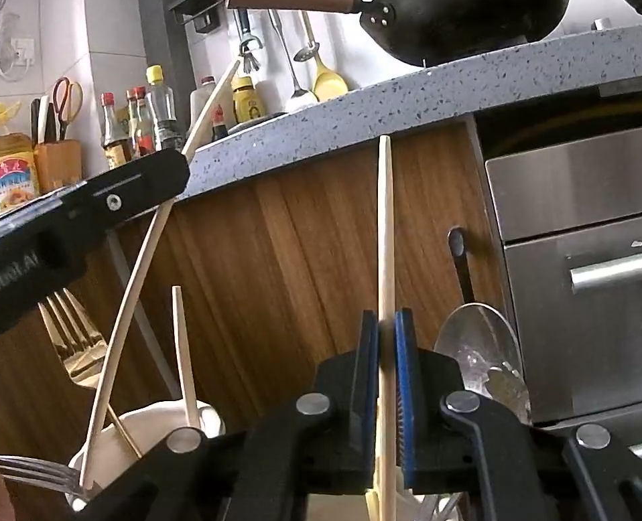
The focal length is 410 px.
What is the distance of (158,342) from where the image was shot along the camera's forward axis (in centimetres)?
55.7

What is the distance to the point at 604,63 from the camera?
0.748 ft

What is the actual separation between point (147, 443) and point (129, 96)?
87.1 centimetres

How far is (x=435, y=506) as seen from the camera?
0.355 feet

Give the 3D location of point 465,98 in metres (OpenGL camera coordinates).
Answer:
(0.107, 0.123, -0.282)

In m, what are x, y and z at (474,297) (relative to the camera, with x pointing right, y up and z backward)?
(0.130, -0.034, -0.337)

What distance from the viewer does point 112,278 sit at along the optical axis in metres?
0.518

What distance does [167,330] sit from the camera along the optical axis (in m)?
0.539

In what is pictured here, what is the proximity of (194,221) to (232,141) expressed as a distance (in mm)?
123

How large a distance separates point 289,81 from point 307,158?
0.672 meters

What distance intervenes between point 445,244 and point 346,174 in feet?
0.360

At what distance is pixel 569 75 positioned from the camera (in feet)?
0.800

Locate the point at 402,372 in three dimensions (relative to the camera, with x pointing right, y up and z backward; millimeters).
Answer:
(18, -26, -93)

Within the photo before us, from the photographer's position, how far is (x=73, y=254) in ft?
0.298

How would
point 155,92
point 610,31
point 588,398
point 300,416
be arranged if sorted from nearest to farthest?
point 300,416
point 610,31
point 588,398
point 155,92

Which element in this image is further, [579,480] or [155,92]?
[155,92]

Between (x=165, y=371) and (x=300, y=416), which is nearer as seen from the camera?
(x=300, y=416)

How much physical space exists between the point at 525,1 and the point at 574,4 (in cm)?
40.8

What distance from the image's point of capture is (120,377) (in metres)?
0.496

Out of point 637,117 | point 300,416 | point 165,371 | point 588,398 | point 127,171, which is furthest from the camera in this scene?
point 165,371

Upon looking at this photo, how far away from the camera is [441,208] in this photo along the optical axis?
345 millimetres

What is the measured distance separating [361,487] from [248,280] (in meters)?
0.391

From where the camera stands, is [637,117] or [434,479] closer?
[434,479]
